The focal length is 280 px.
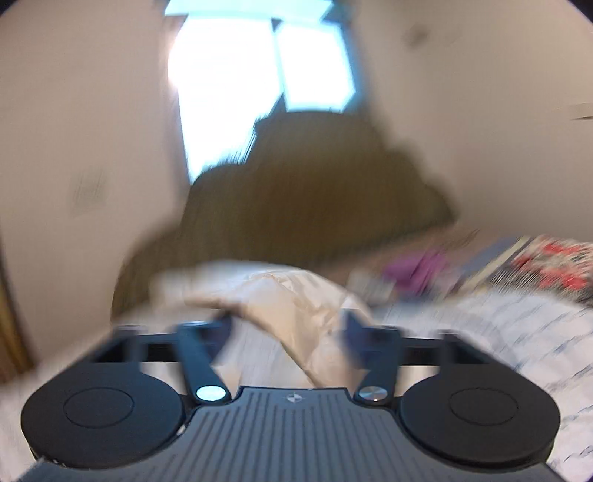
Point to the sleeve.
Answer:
(296,315)

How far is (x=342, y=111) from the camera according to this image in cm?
126.3

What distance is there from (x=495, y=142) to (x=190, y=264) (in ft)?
6.288

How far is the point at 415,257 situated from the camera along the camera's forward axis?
900 millimetres

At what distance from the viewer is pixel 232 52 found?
1093 mm

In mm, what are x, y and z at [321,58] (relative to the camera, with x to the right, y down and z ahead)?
(160, -1092, 1306)

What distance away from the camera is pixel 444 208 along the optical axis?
1.644 meters

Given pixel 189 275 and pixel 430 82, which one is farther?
pixel 430 82

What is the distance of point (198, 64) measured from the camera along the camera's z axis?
3.391 feet

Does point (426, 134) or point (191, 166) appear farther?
point (426, 134)

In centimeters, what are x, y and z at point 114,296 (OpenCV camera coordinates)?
(-69.5, 18.4, 89.9)

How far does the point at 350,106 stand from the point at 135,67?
1072mm

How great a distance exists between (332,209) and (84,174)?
1108mm

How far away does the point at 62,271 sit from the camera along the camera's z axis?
82.0 centimetres

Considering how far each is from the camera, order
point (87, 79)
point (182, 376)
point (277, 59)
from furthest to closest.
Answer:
point (277, 59)
point (87, 79)
point (182, 376)

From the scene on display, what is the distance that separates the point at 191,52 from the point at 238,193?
769 millimetres

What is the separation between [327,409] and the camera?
0.166 feet

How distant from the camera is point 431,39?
1478 mm
